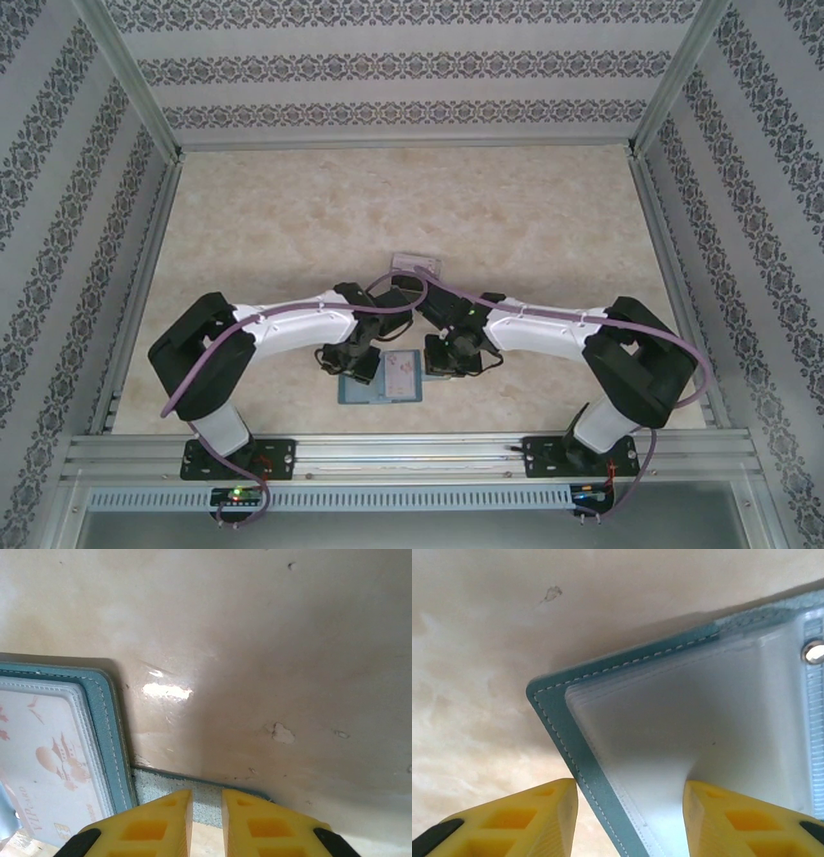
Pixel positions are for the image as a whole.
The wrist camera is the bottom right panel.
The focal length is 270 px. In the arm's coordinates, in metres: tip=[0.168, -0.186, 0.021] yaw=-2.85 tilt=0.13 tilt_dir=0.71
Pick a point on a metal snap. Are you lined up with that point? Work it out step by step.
Metal snap: at (816, 651)
Spot straight below the gripper: (632, 777)
Offset right in the picture ≈ 0.044 m
Offset up in the picture ≈ 0.053 m
Picture right, in the arm's axes = (cos(yaw), sin(yaw)) = (cos(-2.85), sin(-2.85)) = (-0.958, -0.287)
Picture up, in the arm's axes = (-sin(yaw), cos(yaw)) = (0.287, -0.958)
Move = offset right · picture right + offset up · picture up = 0.044 · (-0.958, -0.287) + 0.053 · (0.287, -0.958) = (-0.027, -0.063) m
Goal = tip + move = (0.168, -0.186) + (-0.027, -0.063) = (0.141, -0.249) m
Length of the move = √((-0.027)² + (-0.063)²) = 0.069 m
Lined up (within 0.02 m)? 0.069 ≥ 0.02, so no
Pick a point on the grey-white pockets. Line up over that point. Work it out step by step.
Grey-white pockets: at (689, 713)
Spot straight below the gripper: (632, 777)
Offset right in the picture ≈ 0.018 m
Offset up in the picture ≈ 0.028 m
Picture right, in the arm's axes = (cos(yaw), sin(yaw)) = (cos(-2.85), sin(-2.85)) = (-0.958, -0.287)
Picture up, in the arm's axes = (-sin(yaw), cos(yaw)) = (0.287, -0.958)
Move = offset right · picture right + offset up · picture up = 0.018 · (-0.958, -0.287) + 0.028 · (0.287, -0.958) = (-0.009, -0.032) m
Goal = tip + move = (0.168, -0.186) + (-0.009, -0.032) = (0.159, -0.218) m
Length of the move = √((-0.009)² + (-0.032)²) = 0.033 m
Lined up to begin with (within 0.02 m)? 0.033 ≥ 0.02, so no
